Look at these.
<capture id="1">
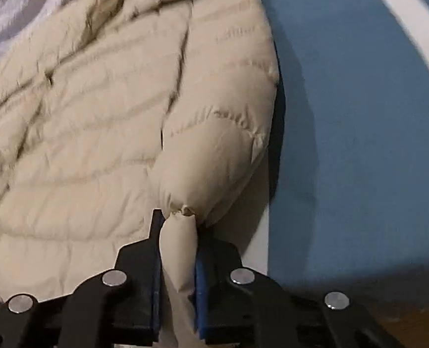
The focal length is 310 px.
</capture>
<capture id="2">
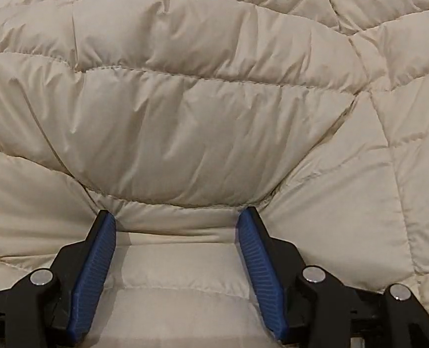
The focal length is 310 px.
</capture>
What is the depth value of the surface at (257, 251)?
roughly 9.7 centimeters

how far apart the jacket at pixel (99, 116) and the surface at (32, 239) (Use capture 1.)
roughly 10.3 centimeters

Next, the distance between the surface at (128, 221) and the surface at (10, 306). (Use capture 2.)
roughly 6.3 centimeters

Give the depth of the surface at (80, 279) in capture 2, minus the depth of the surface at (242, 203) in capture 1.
-6.7 centimeters

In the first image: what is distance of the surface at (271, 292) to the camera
roughly 7.6 centimeters

